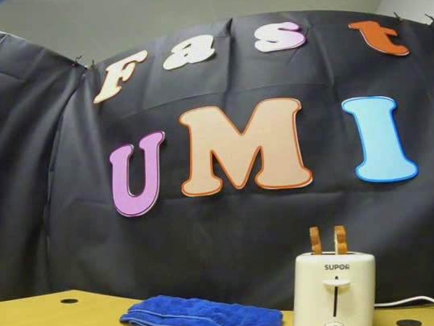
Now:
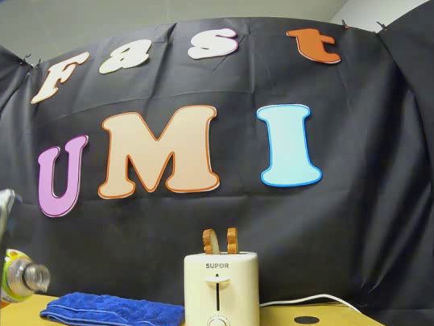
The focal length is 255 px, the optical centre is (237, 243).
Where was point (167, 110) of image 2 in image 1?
[247, 103]
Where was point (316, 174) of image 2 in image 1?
[411, 169]
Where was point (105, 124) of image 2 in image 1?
[182, 119]
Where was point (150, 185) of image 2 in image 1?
[238, 182]
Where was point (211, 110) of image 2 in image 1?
[295, 102]
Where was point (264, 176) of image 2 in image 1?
[359, 171]
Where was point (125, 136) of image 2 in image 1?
[206, 131]
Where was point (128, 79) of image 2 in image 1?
[198, 74]
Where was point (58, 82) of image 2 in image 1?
[120, 81]
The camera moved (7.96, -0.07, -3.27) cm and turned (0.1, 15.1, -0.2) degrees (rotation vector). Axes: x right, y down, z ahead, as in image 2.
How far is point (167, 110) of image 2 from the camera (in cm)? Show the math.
Same point in image 1: (247, 103)
Lens distortion: too large to triangulate
Depth by eye ≈ 69.9 cm
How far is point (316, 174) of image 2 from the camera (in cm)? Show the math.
Same point in image 1: (411, 169)
Lens distortion: too large to triangulate
Depth by eye ≈ 67.4 cm
